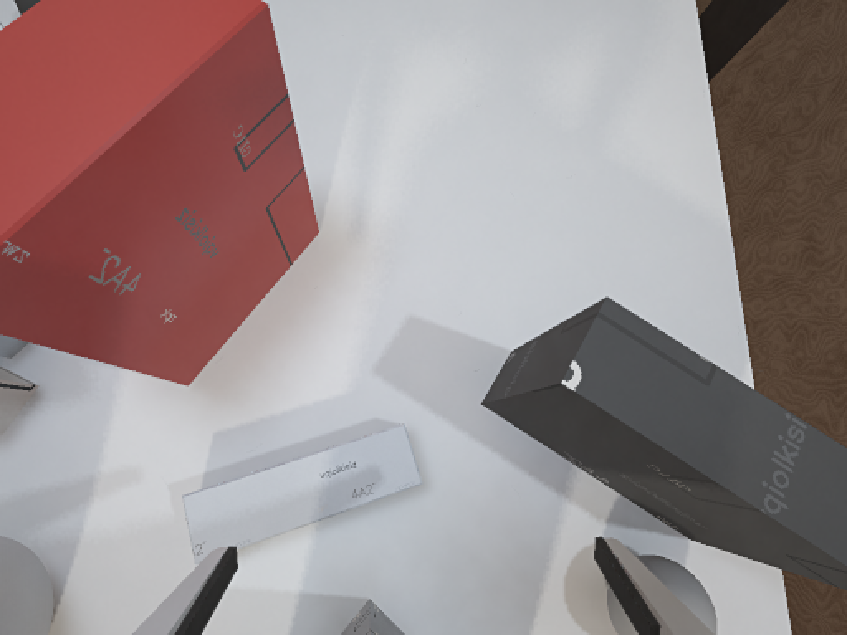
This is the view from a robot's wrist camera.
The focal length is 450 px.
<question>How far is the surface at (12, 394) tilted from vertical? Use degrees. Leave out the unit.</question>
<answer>0</answer>
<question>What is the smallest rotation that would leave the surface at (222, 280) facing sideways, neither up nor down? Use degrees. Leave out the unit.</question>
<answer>0</answer>
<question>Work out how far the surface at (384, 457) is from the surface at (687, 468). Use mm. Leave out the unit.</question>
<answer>108</answer>
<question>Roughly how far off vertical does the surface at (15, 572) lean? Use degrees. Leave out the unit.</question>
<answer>7</answer>
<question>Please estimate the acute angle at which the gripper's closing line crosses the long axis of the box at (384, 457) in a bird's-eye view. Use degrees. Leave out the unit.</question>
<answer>17</answer>
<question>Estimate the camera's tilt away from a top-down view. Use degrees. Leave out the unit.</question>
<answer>16</answer>
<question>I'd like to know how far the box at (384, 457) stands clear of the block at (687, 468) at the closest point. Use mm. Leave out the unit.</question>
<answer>39</answer>
